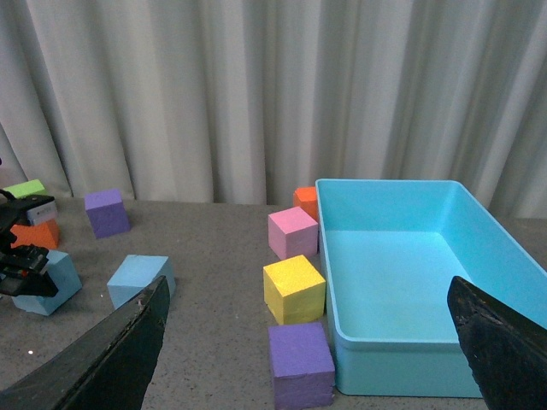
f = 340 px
What size is the purple cube located at column 105, row 209 along its longest edge? In centimeters, please. Number only. -> 8.1
depth of the light-blue bin located at column 396, row 241
In centimeters, please. Number only. -> 59.2
